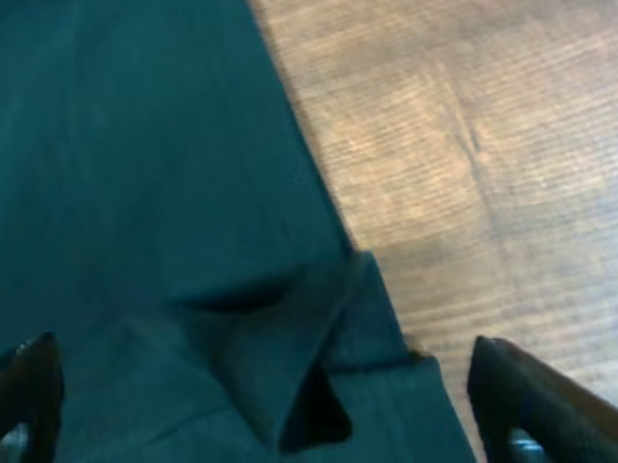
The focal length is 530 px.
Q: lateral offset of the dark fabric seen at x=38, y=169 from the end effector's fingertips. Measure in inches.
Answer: 3.4 in left
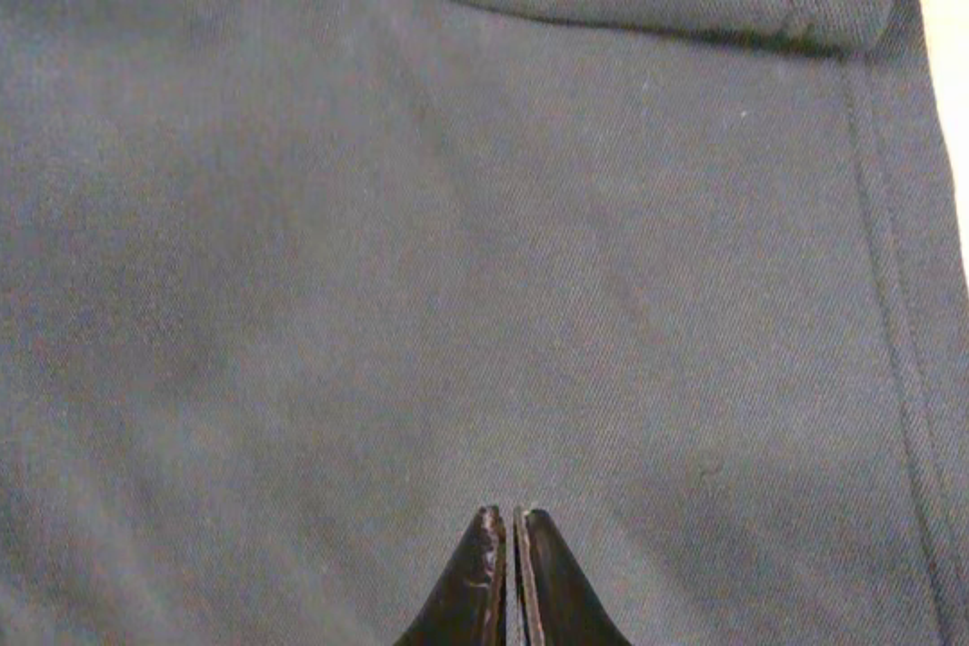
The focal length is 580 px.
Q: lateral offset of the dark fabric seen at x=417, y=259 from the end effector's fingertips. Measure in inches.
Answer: 1.1 in left
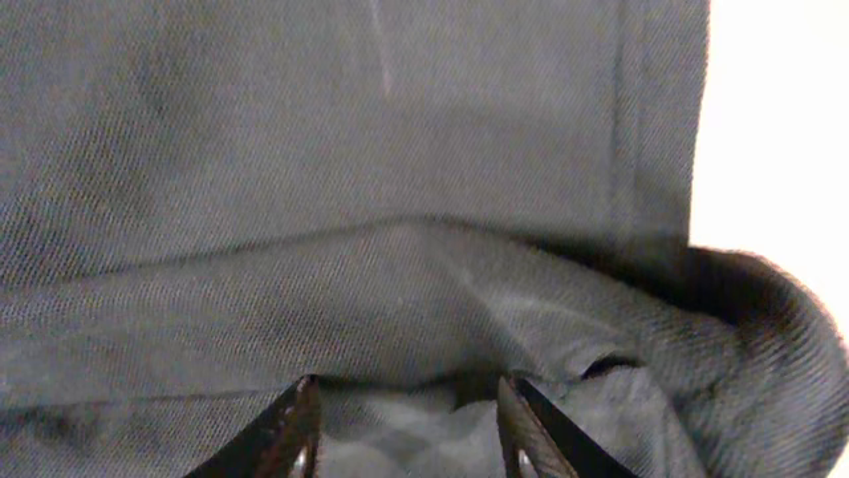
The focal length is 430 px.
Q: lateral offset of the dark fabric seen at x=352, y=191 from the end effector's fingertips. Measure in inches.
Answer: 0.6 in left
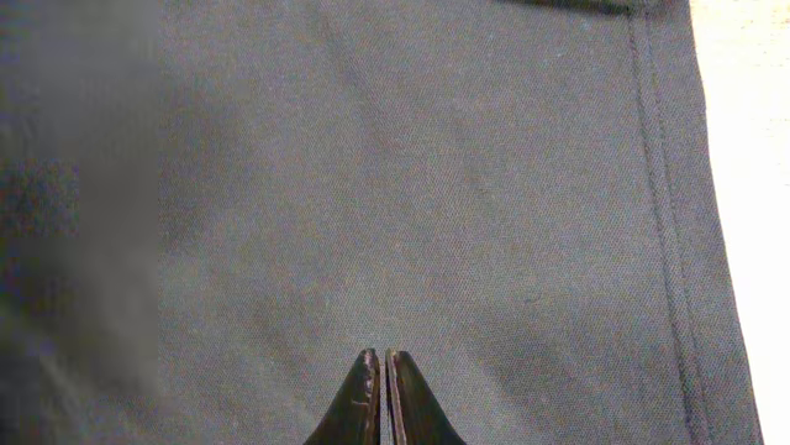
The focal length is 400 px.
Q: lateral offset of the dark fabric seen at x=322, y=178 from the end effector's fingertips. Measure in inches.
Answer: 1.0 in left
